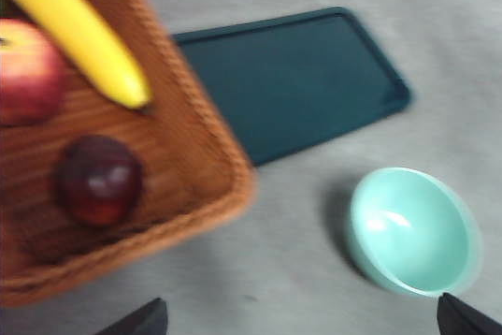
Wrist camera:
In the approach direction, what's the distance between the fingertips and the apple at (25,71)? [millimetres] 201 mm.
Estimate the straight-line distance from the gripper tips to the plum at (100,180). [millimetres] 219 mm.
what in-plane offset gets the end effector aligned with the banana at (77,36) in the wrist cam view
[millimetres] 181 mm left and 78 mm up.
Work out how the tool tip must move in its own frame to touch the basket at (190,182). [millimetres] 99 mm left, 38 mm down and 243 mm forward.
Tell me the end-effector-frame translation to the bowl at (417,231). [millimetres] 115 mm right, 107 mm down and 294 mm forward.
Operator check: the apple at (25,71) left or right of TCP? Left.
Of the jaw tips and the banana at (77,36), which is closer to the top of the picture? The banana at (77,36).
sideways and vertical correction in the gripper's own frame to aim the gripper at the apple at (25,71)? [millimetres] 192 mm left and 55 mm up.
